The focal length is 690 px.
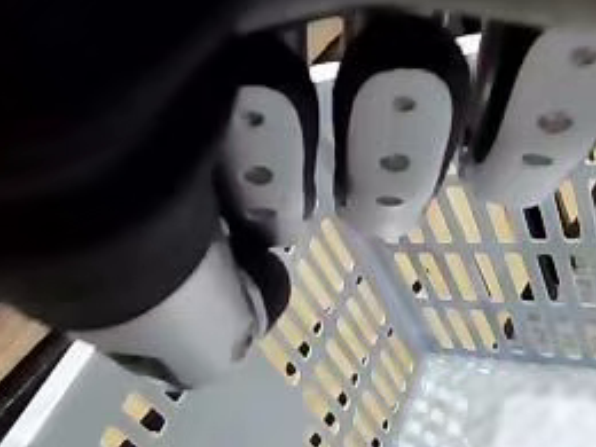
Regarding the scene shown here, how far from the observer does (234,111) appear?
0.081m

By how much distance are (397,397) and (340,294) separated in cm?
8.0

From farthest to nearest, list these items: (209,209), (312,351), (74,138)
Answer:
(312,351) → (209,209) → (74,138)

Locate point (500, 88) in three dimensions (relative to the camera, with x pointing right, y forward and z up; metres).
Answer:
(0.026, 0.090, 0.017)

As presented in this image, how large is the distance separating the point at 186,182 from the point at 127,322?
24mm

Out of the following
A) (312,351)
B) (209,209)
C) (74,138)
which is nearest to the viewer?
(74,138)

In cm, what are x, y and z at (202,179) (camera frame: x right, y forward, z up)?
(-1.0, 7.6, 0.5)

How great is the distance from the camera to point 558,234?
0.271 m

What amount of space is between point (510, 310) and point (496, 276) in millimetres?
21

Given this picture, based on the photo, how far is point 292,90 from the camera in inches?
3.35

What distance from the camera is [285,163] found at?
0.097 meters

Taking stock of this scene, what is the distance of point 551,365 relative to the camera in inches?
13.97

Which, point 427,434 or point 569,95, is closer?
point 569,95

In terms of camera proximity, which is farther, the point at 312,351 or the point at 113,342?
the point at 312,351

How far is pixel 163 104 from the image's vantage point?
63mm

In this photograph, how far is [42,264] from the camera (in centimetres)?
7.0

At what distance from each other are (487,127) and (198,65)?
0.160ft

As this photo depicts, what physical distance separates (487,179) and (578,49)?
31 millimetres

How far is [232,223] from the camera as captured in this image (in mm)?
107

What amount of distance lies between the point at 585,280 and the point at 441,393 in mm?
104

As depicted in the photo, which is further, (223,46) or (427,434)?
(427,434)

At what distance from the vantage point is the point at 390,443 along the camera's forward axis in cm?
36.1

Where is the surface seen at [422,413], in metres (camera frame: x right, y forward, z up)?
(0.066, 0.366, -0.101)
